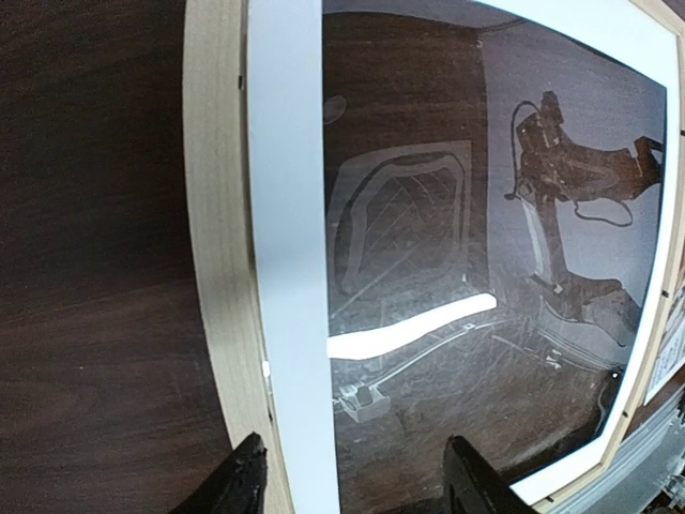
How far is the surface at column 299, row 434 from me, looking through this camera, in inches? The depth is 6.4 inches.
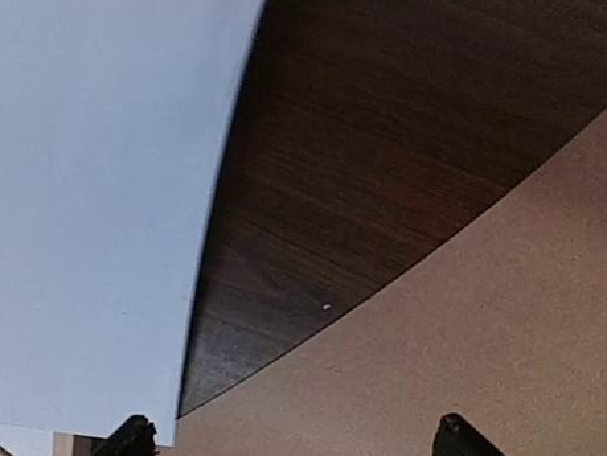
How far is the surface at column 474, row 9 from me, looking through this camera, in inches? The depth is 8.8 inches.
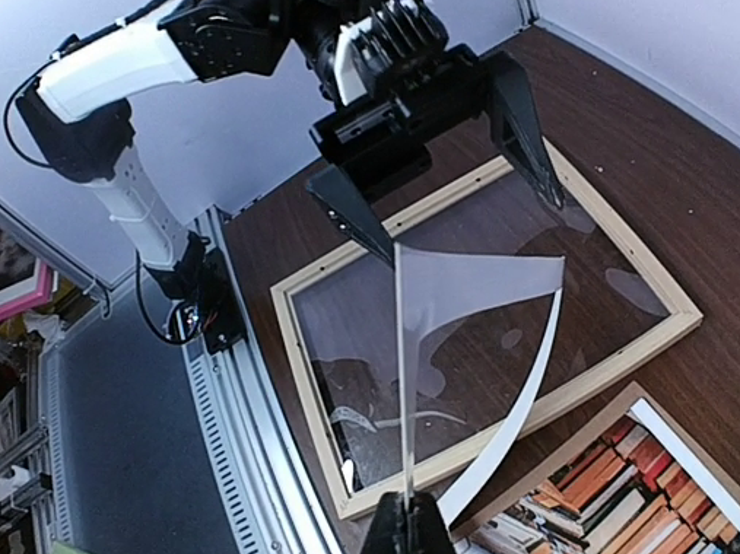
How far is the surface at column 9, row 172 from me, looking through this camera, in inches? The depth is 26.3 inches.
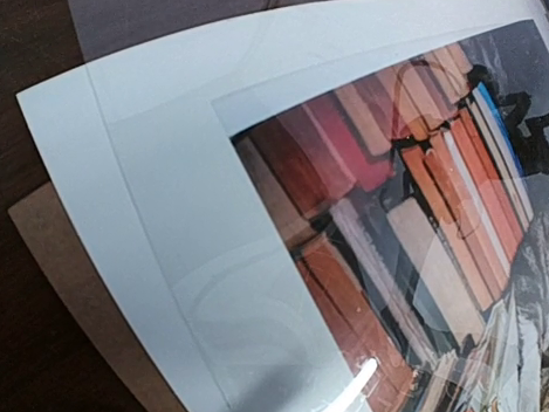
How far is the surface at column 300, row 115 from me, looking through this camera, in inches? The depth is 5.0 inches.
